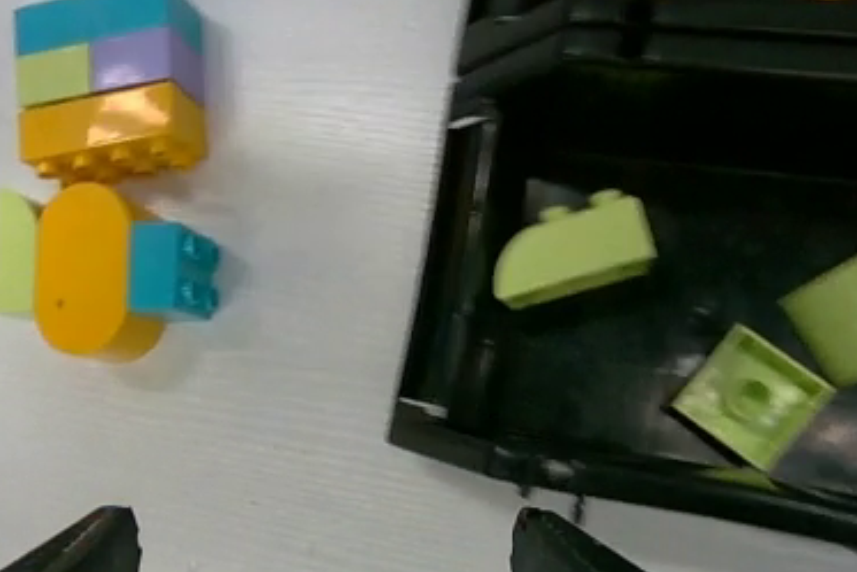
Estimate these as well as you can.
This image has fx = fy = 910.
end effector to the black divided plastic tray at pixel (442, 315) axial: 12 cm
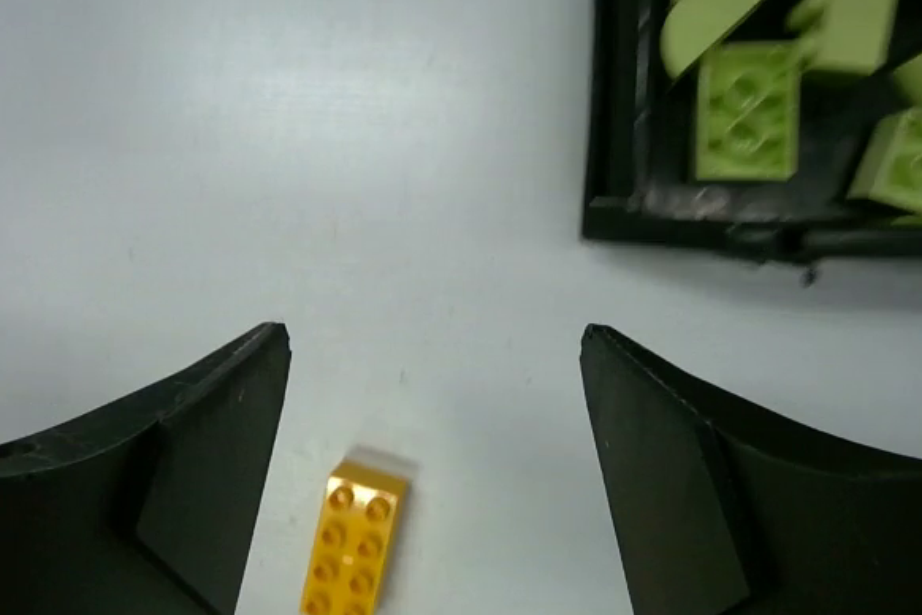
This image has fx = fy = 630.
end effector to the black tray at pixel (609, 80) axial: 11 cm
